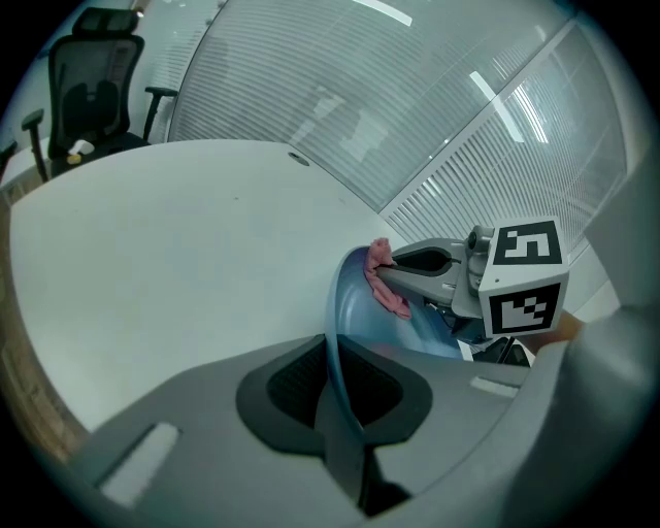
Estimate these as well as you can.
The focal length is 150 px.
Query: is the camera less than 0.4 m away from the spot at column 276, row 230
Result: Yes.
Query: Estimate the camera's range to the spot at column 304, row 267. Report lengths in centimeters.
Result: 15.5 cm.
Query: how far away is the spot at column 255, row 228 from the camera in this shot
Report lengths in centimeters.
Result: Close to 14.5 cm.
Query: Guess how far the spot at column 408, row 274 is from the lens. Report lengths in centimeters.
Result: About 15.6 cm from the camera.
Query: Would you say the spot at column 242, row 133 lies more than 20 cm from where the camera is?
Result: Yes.
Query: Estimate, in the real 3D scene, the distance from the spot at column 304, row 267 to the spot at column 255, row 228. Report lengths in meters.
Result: I get 0.064 m.
